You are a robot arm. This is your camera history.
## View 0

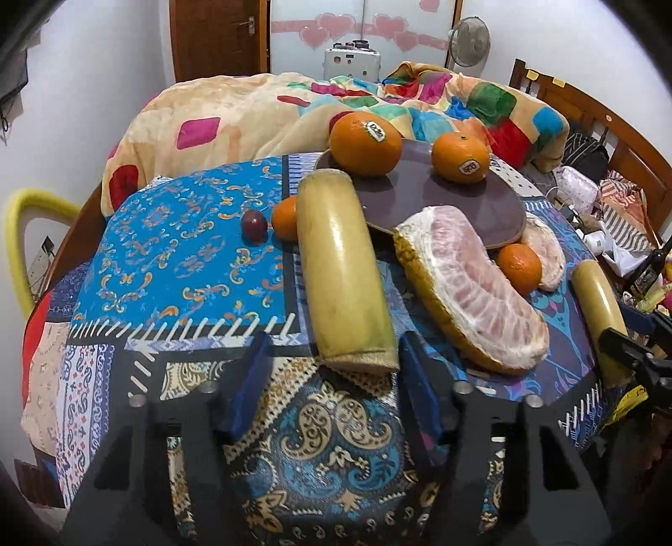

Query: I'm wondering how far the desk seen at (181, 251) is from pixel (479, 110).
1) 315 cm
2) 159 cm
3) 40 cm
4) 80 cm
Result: 4) 80 cm
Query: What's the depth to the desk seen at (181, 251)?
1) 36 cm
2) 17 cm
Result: 2) 17 cm
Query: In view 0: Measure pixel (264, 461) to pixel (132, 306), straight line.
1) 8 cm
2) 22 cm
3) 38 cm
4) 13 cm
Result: 4) 13 cm
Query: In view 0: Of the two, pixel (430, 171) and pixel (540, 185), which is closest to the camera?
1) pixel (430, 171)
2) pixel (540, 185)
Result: 1) pixel (430, 171)
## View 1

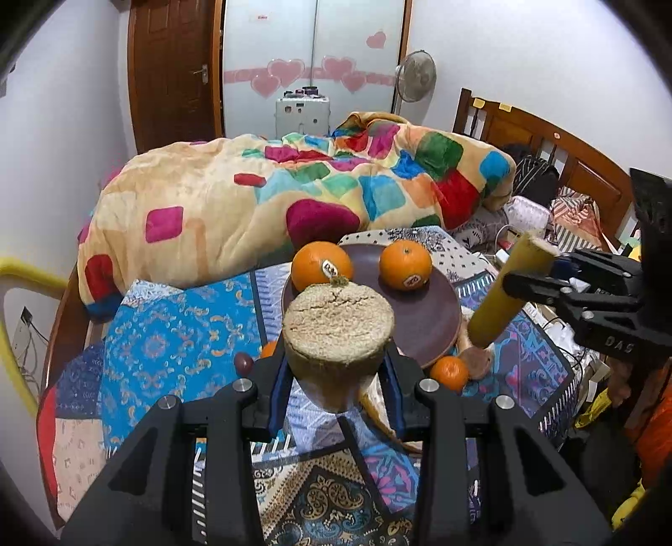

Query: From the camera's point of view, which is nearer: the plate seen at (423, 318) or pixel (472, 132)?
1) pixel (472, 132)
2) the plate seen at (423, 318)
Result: 2) the plate seen at (423, 318)
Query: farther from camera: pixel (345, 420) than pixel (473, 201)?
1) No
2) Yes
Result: 1) No
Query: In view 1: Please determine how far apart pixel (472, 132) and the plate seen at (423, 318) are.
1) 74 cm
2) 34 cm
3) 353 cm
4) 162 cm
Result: 4) 162 cm
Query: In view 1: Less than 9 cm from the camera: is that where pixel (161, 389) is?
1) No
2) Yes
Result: 1) No
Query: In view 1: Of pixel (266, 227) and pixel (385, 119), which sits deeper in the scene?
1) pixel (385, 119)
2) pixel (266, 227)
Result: 1) pixel (385, 119)
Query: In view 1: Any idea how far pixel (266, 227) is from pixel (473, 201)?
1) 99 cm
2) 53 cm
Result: 2) 53 cm
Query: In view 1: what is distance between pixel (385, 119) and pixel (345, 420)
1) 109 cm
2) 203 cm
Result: 1) 109 cm
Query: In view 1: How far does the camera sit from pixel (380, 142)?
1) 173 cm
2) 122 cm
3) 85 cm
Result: 3) 85 cm
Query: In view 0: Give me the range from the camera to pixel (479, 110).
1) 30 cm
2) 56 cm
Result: 2) 56 cm
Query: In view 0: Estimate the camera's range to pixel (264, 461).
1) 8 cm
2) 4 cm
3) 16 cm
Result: 1) 8 cm
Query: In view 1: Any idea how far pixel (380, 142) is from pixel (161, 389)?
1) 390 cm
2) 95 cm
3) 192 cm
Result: 2) 95 cm
